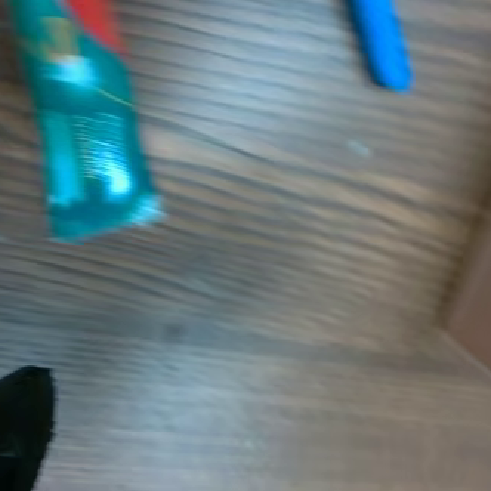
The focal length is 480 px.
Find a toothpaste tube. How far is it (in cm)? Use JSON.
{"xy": [101, 188], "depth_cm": 14.8}
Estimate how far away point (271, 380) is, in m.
0.199
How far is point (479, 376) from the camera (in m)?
0.228
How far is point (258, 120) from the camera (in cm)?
16.5
